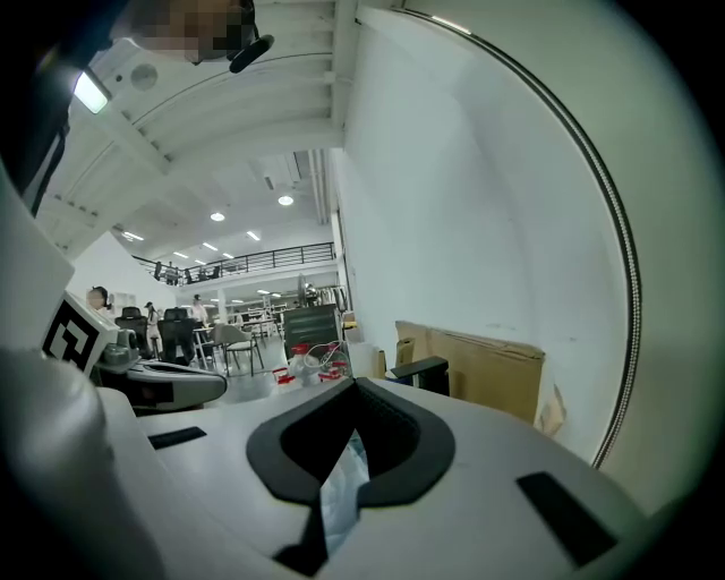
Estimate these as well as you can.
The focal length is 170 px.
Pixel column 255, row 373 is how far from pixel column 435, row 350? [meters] 2.79
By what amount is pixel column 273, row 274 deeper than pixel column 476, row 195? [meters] 5.84
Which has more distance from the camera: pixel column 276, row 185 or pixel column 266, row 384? pixel column 276, row 185
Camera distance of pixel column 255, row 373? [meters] 2.26
